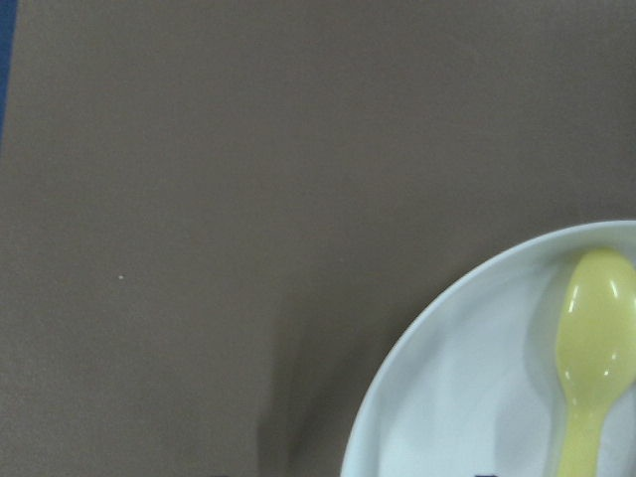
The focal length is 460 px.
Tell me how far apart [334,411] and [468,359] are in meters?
0.050

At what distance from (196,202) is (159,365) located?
56mm

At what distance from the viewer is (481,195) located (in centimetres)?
16.2

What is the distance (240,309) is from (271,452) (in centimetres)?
5.1

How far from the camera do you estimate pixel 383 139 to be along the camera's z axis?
159mm

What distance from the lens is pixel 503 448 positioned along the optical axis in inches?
6.35

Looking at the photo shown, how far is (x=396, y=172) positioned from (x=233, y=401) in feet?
0.317

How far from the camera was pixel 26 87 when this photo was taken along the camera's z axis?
0.150 m

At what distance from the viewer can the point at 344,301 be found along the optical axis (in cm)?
16.0

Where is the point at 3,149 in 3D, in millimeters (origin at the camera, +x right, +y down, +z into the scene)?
(-103, -30, 150)

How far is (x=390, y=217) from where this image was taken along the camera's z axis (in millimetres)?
160

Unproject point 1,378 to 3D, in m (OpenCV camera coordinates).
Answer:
(-0.105, 0.045, 0.152)

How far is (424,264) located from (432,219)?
0.64 inches

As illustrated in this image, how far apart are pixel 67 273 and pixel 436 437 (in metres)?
0.136

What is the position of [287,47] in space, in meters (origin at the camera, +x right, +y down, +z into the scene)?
(-0.010, -0.066, 0.156)

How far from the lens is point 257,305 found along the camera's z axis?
15.7 cm

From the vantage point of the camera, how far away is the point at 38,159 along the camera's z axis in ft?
0.496

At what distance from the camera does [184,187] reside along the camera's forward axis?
155 millimetres
